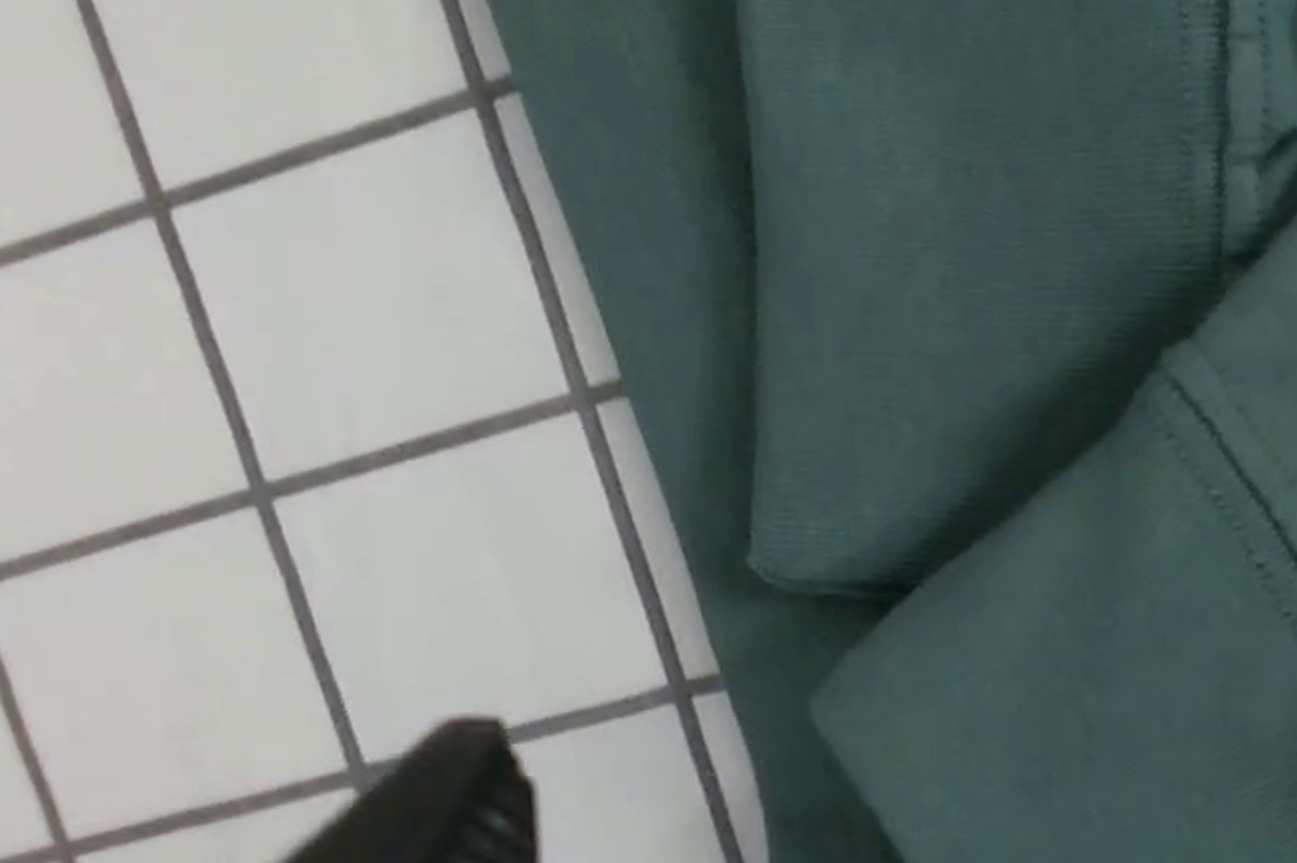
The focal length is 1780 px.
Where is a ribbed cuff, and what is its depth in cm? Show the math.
Position in the image: (983, 6)
Endpoints: (756, 209), (1215, 193)
Apparent size = sqrt((1215 - 756)^2 + (209 - 193)^2) = 459 px
Real size: about 5.5 cm
Depth = focal length * real size / apparent size = 1780 * 5.5 / 459 = 21.3 cm
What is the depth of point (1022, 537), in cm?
21.2
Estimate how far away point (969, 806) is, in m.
0.215
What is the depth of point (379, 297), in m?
0.234
